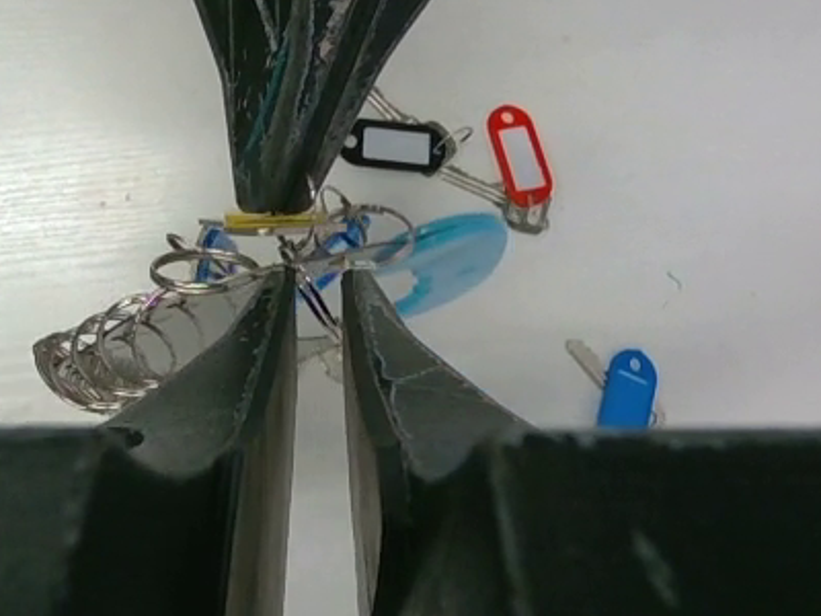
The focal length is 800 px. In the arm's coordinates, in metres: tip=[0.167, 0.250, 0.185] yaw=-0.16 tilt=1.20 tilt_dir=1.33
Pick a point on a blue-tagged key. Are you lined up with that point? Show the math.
Blue-tagged key: at (633, 376)
Going straight down, the gripper lands at: (232, 368)
Offset right in the picture ≈ 0.169 m
Offset up in the picture ≈ -0.001 m
Picture right, in the arm's axes = (cos(yaw), sin(yaw)) = (cos(-0.16), sin(-0.16)) = (0.987, -0.159)
Picture up, in the arm's axes = (-sin(yaw), cos(yaw)) = (0.159, 0.987)
Move = offset right × picture right + offset up × picture up = 0.169 × (0.987, -0.159) + (-0.001) × (0.159, 0.987) = (0.167, -0.028) m
Goal = tip + move = (0.167, 0.250) + (0.167, -0.028) = (0.334, 0.222) m
Distance to move = √(0.167² + (-0.028)²) = 0.169 m
Lined up (within 0.02 m)? 0.169 ≥ 0.02, so no
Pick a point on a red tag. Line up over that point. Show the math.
Red tag: at (528, 181)
Going straight down, the gripper lands at: (232, 368)
Offset right in the picture ≈ 0.127 m
Offset up in the picture ≈ 0.083 m
Picture right, in the arm's axes = (cos(yaw), sin(yaw)) = (cos(-0.16), sin(-0.16)) = (0.987, -0.159)
Picture up, in the arm's axes = (-sin(yaw), cos(yaw)) = (0.159, 0.987)
Move = offset right × picture right + offset up × picture up = 0.127 × (0.987, -0.159) + 0.083 × (0.159, 0.987) = (0.139, 0.062) m
Goal = tip + move = (0.167, 0.250) + (0.139, 0.062) = (0.306, 0.312) m
Distance to move = √(0.139² + 0.062²) = 0.152 m
Lined up before the move (within 0.02 m)? 0.152 ≥ 0.02, so no
